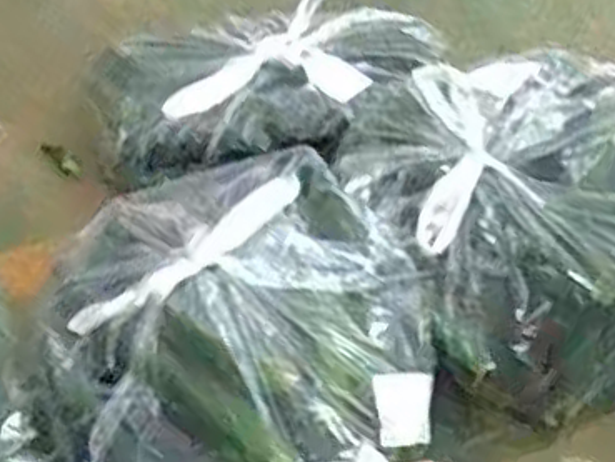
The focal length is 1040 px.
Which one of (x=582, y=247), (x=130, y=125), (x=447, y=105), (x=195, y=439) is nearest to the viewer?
(x=195, y=439)

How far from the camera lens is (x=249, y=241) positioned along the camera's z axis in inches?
32.16

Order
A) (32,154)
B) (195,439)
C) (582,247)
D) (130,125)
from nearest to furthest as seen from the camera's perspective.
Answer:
(195,439), (582,247), (130,125), (32,154)

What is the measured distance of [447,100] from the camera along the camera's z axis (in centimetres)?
91.2

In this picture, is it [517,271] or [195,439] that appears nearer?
[195,439]

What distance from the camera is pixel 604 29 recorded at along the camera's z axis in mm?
1318

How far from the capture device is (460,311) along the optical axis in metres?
0.811

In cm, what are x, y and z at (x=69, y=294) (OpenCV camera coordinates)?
(-19.2, 5.1, 83.5)

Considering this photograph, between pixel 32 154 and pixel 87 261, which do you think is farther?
pixel 32 154

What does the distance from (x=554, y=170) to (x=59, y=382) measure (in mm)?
423

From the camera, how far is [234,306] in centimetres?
76.7

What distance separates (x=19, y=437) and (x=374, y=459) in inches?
18.66

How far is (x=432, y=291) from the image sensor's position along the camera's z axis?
81.4cm

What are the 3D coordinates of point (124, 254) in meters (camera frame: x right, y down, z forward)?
(-0.151, 0.019, 0.856)

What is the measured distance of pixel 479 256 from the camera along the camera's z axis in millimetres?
816

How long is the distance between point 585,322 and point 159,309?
325 mm

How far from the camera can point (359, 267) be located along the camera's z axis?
809 millimetres

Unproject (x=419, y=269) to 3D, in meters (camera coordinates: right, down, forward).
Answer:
(0.088, 0.030, 0.817)

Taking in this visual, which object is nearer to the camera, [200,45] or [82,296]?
[82,296]

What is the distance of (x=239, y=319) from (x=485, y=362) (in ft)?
0.654

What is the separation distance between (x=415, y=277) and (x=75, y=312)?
26.3 cm

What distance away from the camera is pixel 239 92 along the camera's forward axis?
41.41 inches

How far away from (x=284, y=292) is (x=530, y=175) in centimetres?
22.6
